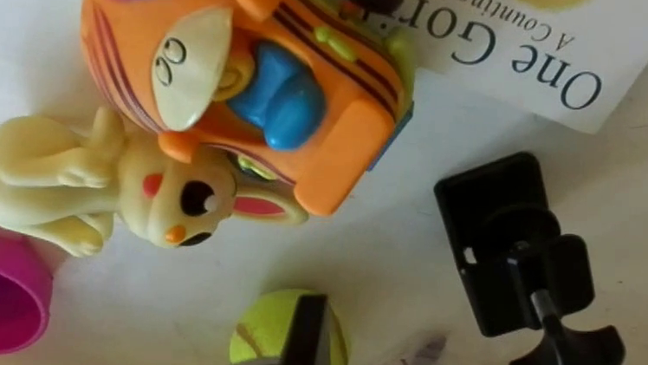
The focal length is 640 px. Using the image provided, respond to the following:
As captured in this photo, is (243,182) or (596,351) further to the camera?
(243,182)

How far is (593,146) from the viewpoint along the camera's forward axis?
1.004ft

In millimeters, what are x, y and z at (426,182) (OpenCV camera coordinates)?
(51, 0, 313)

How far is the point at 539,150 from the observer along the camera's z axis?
0.306 metres

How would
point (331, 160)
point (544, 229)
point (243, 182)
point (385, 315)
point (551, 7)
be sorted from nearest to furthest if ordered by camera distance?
point (331, 160)
point (551, 7)
point (544, 229)
point (243, 182)
point (385, 315)

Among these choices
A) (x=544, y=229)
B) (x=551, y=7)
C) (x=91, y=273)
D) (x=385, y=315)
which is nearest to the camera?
(x=551, y=7)

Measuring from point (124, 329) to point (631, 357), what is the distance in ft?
1.053

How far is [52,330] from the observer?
355 millimetres

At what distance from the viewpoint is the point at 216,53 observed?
0.198 meters

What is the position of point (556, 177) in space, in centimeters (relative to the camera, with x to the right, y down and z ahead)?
(11.8, -0.3, 31.5)

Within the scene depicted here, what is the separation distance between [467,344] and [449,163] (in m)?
0.136

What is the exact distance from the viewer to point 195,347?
1.211ft

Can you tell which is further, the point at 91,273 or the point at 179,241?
the point at 91,273

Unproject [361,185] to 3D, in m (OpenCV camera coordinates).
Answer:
(0.019, 0.002, 0.313)

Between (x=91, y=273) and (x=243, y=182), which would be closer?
(x=243, y=182)

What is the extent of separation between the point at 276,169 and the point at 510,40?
0.111m

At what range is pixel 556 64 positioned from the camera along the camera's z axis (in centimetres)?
26.7

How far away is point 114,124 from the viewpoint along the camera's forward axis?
0.257 m

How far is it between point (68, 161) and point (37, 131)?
0.061 feet

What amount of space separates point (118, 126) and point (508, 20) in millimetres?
160

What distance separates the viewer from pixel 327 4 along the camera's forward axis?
23.5cm

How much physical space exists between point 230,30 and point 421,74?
10.9 centimetres

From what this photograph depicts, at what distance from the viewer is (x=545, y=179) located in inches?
12.40
